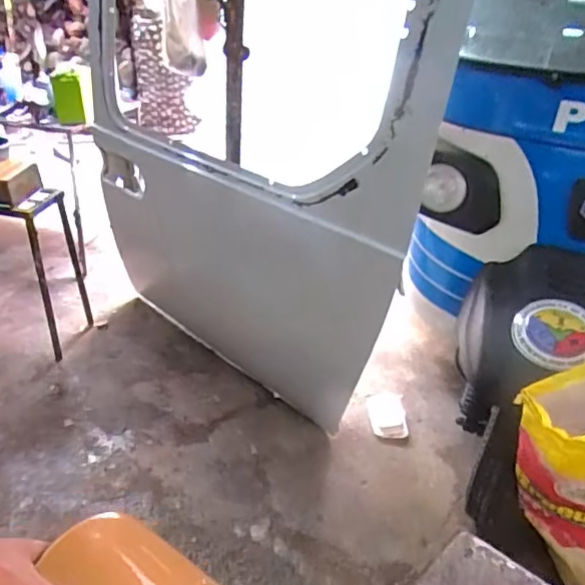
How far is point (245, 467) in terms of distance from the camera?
169.3cm

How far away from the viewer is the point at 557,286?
57.26 inches

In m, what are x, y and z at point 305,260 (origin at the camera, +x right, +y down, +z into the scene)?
(0.033, -0.090, 1.630)

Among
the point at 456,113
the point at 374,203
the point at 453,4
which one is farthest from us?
the point at 456,113

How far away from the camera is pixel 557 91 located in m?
1.410

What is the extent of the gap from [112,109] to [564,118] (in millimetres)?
1363

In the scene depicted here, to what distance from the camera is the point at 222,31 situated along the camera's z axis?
1.799 m

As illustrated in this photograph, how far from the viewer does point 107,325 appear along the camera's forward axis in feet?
7.089

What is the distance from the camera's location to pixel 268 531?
155.4cm

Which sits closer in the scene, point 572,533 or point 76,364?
point 572,533

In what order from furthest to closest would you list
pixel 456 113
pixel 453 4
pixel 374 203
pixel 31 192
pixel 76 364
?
pixel 76 364, pixel 31 192, pixel 456 113, pixel 374 203, pixel 453 4

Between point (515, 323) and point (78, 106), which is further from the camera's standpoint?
point (78, 106)

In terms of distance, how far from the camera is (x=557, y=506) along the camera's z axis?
4.039 ft

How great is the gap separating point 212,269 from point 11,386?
2.682 ft

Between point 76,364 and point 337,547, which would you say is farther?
point 76,364

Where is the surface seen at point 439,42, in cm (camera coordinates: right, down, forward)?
(30.2, -51.8, 119.4)

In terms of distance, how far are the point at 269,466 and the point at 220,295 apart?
2.198 ft

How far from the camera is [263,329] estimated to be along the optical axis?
1.915m

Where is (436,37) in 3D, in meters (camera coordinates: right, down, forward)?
(0.299, -0.535, 1.208)

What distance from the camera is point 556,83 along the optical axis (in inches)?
55.09

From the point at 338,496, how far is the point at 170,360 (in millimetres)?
782

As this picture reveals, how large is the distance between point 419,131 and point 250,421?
1.044m

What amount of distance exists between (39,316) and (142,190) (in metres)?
0.710
